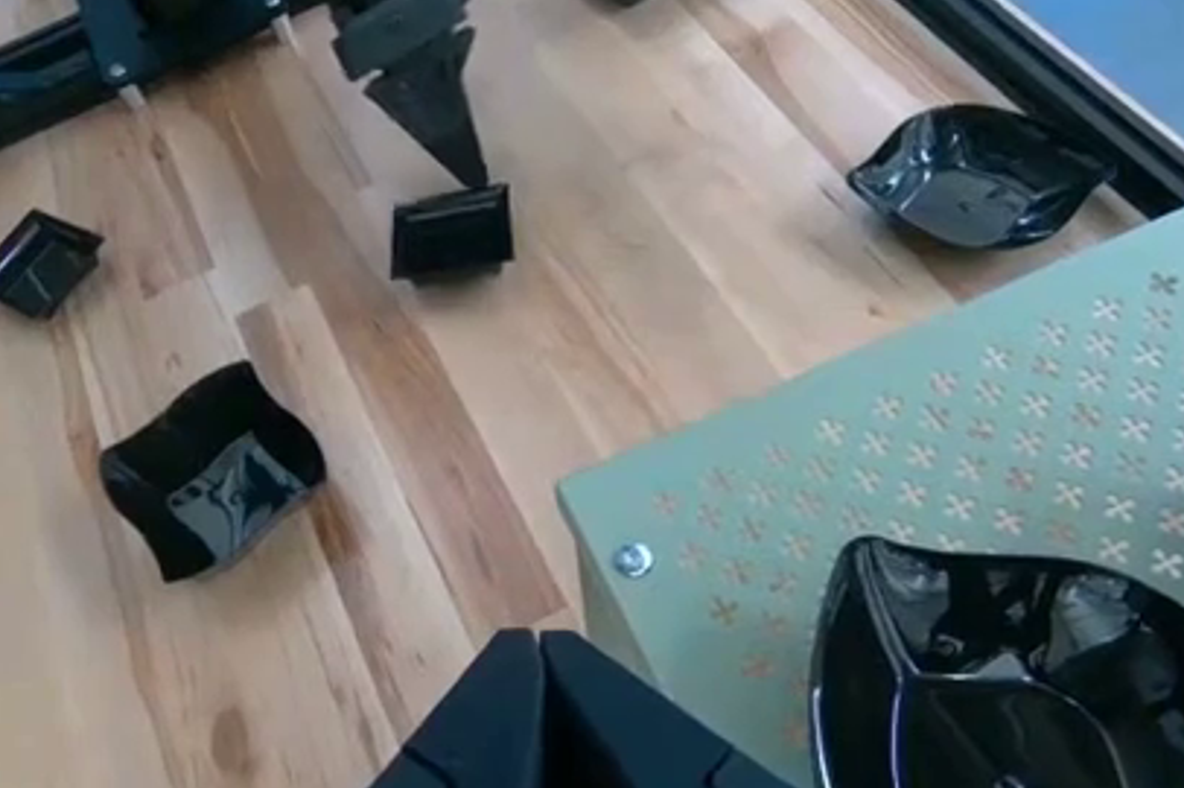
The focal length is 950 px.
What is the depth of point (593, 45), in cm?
55.1
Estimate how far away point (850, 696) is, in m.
0.191
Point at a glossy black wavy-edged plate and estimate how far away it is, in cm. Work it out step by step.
Pixel: (975, 176)
Edges: (887, 139), (1071, 213)
Size in the image = sqrt((1071 - 887)**2 + (213 - 139)**2) = 198 px
Actual size ~ 8.7 cm
Depth = focal length * actual size / size in the image = 950 * 8.7 / 198 = 41.7 cm
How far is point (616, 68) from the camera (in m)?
0.538
